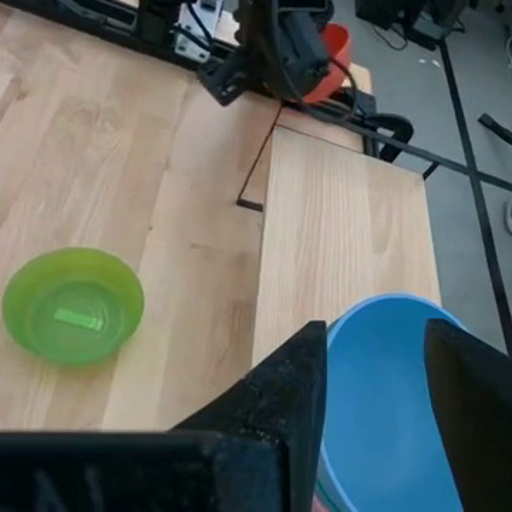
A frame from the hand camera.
**Question:** What vertical direction in the picture is the blue bowl at (381,467) from the green bowl at (73,303), up or down?
a. down
b. up
**Answer:** a. down

**Question:** Name the horizontal side of the gripper, as seen in the picture, where the blue bowl at (381,467) is.
a. left
b. right
**Answer:** b. right

**Question:** Right or left — which way should the gripper go to back away from the green bowl at (73,303)?
a. right
b. left
**Answer:** a. right

**Question:** Measured from the camera, is the blue bowl at (381,467) farther or closer than the green bowl at (73,303)?
a. farther
b. closer
**Answer:** b. closer

